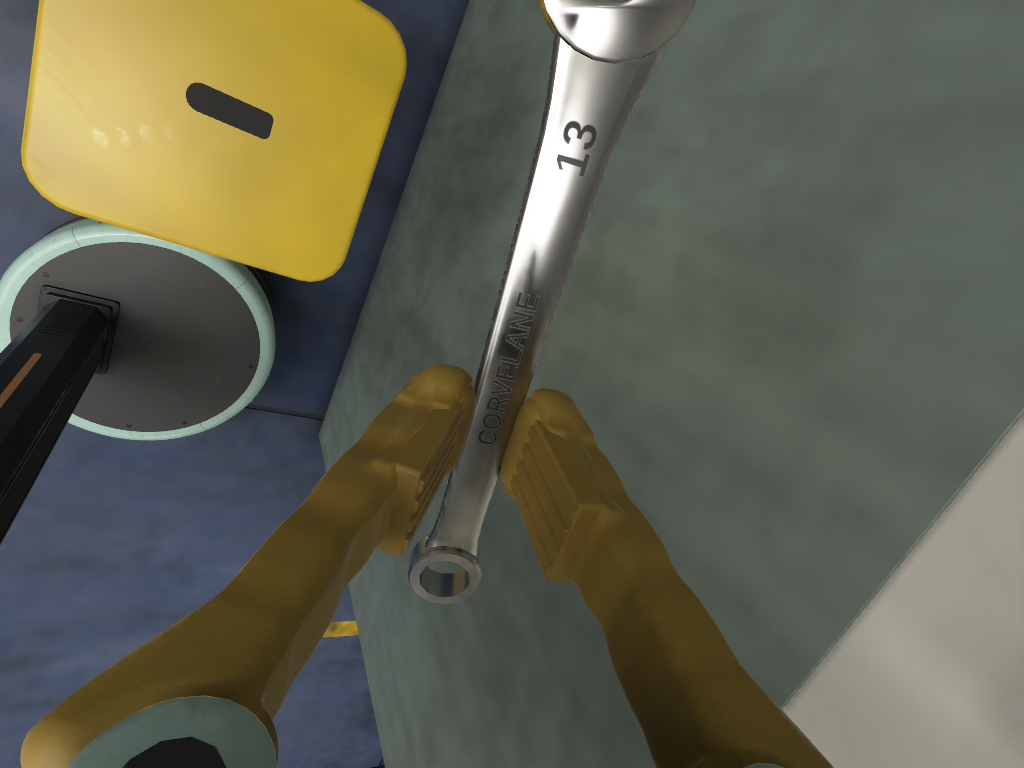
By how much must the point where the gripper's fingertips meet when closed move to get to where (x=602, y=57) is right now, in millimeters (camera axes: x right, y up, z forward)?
(23, 71, -40)

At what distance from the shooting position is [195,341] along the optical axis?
3.165 feet

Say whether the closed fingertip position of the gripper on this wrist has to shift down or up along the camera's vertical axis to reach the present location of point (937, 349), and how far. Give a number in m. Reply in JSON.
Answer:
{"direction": "up", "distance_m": 0.030}

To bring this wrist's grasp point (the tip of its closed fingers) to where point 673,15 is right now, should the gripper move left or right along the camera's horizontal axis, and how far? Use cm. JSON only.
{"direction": "right", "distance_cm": 3.5}

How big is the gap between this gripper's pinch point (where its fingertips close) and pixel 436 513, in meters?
0.62

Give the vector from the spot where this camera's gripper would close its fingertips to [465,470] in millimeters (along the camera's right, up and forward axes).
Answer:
(-6, -12, 1)

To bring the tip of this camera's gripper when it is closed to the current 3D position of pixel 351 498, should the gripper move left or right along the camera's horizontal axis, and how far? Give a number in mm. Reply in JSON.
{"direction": "left", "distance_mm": 20}

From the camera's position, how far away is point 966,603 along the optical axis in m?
0.25

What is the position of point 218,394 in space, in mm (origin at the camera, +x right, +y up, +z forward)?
(-584, -21, 1026)

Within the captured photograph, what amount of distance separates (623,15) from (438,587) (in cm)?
14.9

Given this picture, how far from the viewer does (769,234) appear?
0.38 metres

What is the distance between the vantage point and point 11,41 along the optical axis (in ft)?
2.74

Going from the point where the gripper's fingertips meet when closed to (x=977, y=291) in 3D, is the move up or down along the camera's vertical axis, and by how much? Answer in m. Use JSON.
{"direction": "up", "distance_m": 0.060}

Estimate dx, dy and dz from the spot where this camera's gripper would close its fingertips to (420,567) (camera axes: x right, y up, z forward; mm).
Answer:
(-20, -42, 13)

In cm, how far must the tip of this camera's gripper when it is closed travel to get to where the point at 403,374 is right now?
83.3

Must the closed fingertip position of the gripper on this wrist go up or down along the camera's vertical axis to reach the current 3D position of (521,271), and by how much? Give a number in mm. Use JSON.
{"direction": "up", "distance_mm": 35}

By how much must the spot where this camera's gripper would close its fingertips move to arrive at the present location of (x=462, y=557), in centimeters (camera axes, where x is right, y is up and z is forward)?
(-0.8, -3.9, 1.2)

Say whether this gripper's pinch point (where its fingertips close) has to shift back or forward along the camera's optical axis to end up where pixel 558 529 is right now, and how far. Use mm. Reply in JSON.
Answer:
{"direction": "back", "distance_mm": 31}

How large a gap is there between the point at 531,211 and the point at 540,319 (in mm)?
24
